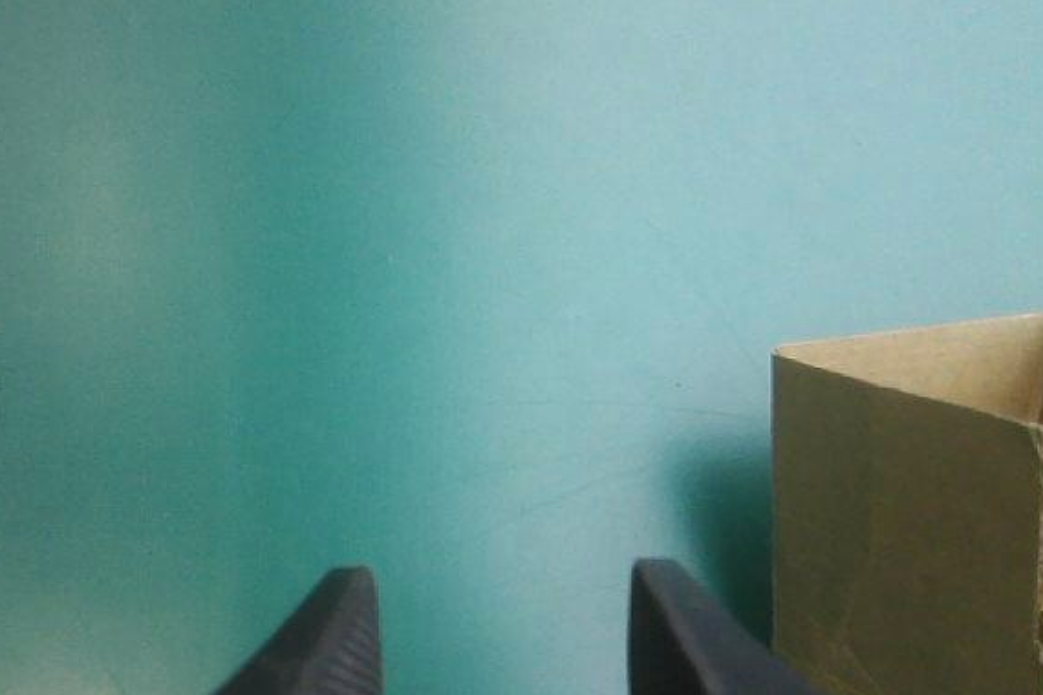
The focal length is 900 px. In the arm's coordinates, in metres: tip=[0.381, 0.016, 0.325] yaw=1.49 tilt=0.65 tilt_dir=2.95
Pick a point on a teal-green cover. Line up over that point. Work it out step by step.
Teal-green cover: at (467, 271)
Spot straight below the gripper: (454, 646)
Offset right in the image ≈ 0.009 m
Offset up in the image ≈ 0.163 m
Image right, in the arm's axes = (cos(yaw), sin(yaw)) = (cos(1.49), sin(1.49)) = (0.081, 0.997)
Image up, in the arm's axes = (-sin(yaw), cos(yaw)) = (-0.997, 0.081)
Move = offset right * image right + offset up * image up = 0.009 * (0.081, 0.997) + 0.163 * (-0.997, 0.081) = (-0.162, 0.022) m
New position = tip + move = (0.381, 0.016) + (-0.162, 0.022) = (0.219, 0.038) m
Distance to move = sqrt((-0.162)^2 + 0.022^2) = 0.163 m
Lined up before the move (within 0.02 m)? 0.163 >= 0.02, so no
